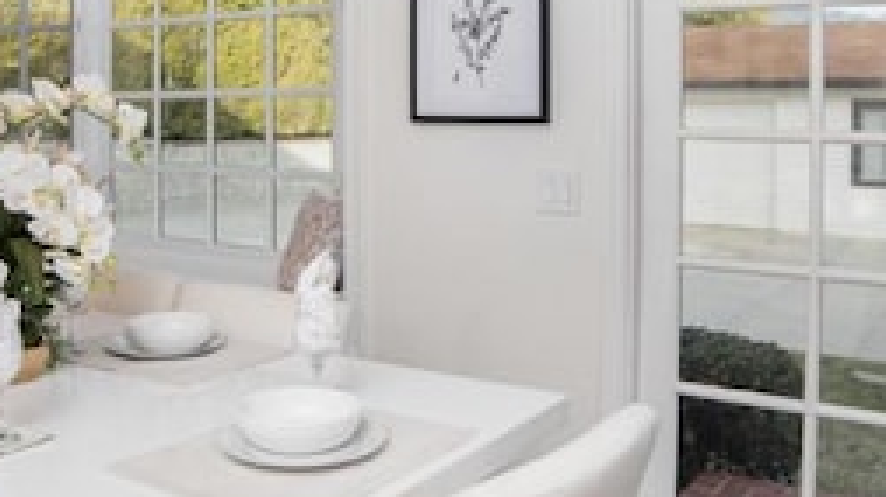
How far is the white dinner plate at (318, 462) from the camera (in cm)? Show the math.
Edges: (223, 453), (387, 443)
Real size ≈ 25.3 cm
Size in the image = √((387 − 223)² + (453 − 443)²) = 164 px
Focal length ≈ 950 px
Depth = focal length × real size / size in the image = 950 × 25.3 / 164 = 146.6 cm
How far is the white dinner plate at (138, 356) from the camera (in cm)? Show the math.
Edges: (100, 348), (225, 347)
Real size ≈ 28.1 cm
Size in the image = √((225 − 100)² + (348 − 347)²) = 125 px
Depth = focal length × real size / size in the image = 950 × 28.1 / 125 = 213.6 cm
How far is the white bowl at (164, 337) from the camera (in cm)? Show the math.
Edges: (121, 334), (218, 334)
Real size ≈ 21.6 cm
Size in the image = 218 − 121 = 97 px
Depth = focal length × real size / size in the image = 950 × 21.6 / 97 = 211.5 cm
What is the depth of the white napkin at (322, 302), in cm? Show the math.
Edges: (320, 250), (323, 355)
Real size ≈ 19.7 cm
Size in the image = √((323 − 320)² + (355 − 250)²) = 105 px
Depth = focal length × real size / size in the image = 950 × 19.7 / 105 = 178.2 cm
